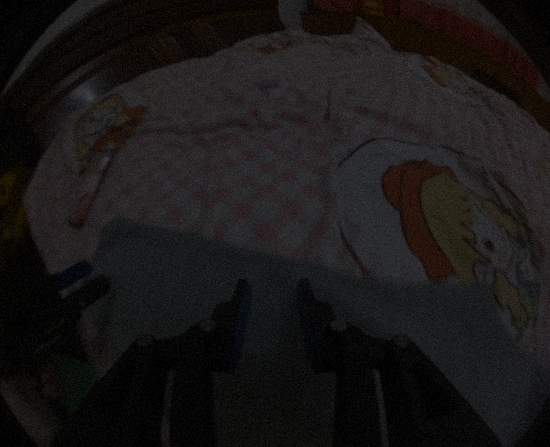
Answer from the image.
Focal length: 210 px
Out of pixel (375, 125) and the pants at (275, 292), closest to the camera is the pants at (275, 292).
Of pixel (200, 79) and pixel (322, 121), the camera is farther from pixel (200, 79).
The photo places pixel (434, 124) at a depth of 24 cm.
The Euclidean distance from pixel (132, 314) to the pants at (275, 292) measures 13 cm.
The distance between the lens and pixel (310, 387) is 10 cm.
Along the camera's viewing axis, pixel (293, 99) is 31 cm out.
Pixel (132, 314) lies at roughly 15 cm from the camera.
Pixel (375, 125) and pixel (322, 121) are 8 cm apart.
